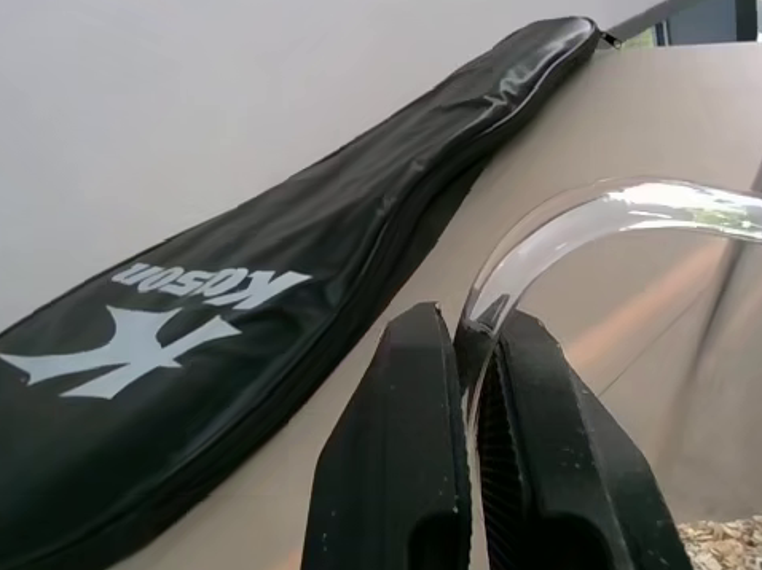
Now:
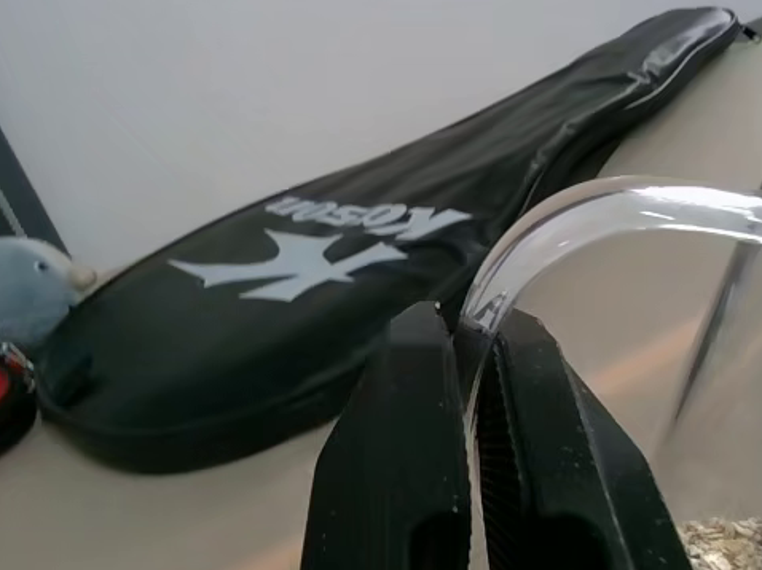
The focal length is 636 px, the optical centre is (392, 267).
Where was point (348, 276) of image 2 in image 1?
[177, 361]
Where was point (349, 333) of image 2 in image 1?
[170, 434]
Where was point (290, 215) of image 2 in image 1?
[137, 285]
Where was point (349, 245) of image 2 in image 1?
[185, 322]
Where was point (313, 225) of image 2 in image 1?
[156, 296]
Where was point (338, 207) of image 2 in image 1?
[184, 273]
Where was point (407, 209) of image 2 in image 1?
[248, 273]
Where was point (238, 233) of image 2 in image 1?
[77, 312]
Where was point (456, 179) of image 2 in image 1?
[302, 233]
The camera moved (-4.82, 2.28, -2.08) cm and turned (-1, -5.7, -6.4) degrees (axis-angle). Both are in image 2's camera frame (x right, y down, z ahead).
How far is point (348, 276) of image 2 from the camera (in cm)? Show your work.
Match in image 1: (177, 361)
Lens distortion: small
With the camera's turn undone = (177, 361) rotated by (1, 5.7, 6.4) degrees = (238, 327)
Parallax in x = 238 − 348 = -110 px
Pixels from centre = 238 − 392 = -154 px
Depth = (focal length × move right − pixels from centre × move ahead) ÷ parallax = (636 × (-4.82) − (-154) × (-2.08)) ÷ (-110) = (-3065.52 − 320.32) ÷ (-110) = -3385.84 ÷ (-110) = 30.8 cm
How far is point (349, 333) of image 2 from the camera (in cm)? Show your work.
Match in image 1: (170, 434)
Lens distortion: small
With the camera's turn undone = (170, 434) rotated by (1, 5.7, 6.4) degrees = (224, 396)
Parallax in x = 224 − 349 = -125 px
Pixels from centre = 224 − 392 = -168 px
Depth = (focal length × move right − pixels from centre × move ahead) ÷ parallax = (636 × (-4.82) − (-168) × (-2.08)) ÷ (-125) = (-3065.52 − 349.44) ÷ (-125) = -3414.96 ÷ (-125) = 27.3 cm
